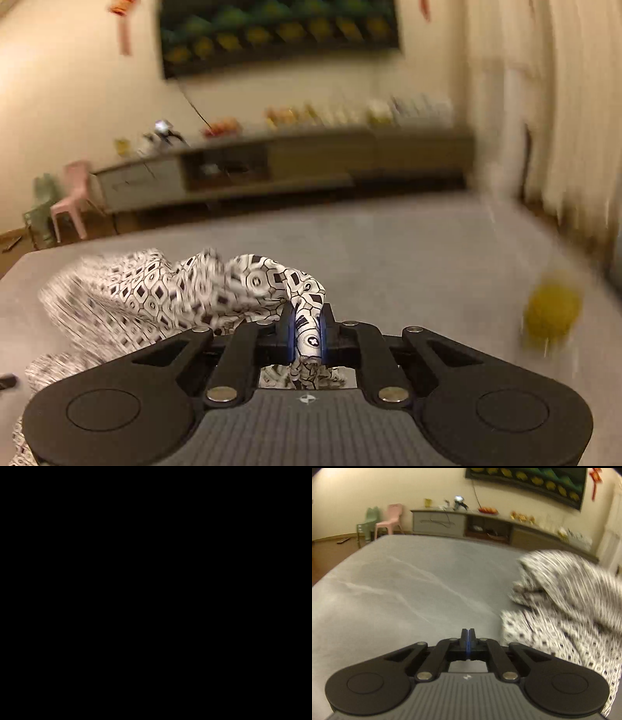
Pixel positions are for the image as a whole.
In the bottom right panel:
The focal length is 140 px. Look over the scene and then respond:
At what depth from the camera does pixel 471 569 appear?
323 millimetres

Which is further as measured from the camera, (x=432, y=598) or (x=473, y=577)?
(x=473, y=577)

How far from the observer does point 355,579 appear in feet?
0.82

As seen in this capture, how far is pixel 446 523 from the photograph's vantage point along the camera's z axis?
132.4 centimetres

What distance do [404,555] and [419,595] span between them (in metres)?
0.18

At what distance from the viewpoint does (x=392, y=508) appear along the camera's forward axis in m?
1.49

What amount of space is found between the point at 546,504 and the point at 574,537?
53.1 centimetres

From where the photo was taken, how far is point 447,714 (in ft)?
0.14

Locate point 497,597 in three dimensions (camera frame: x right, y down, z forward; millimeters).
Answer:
(52, -5, 258)

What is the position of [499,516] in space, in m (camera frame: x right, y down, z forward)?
(0.323, -0.874, 1.314)

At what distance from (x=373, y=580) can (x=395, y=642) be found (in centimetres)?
16.5

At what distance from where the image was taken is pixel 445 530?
137.4 cm

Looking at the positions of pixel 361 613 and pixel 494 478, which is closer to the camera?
pixel 361 613

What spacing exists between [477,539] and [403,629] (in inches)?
54.17

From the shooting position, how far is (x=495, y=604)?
245 millimetres

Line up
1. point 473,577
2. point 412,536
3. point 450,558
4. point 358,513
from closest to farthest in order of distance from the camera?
point 473,577 < point 450,558 < point 412,536 < point 358,513

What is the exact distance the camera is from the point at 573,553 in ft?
4.01
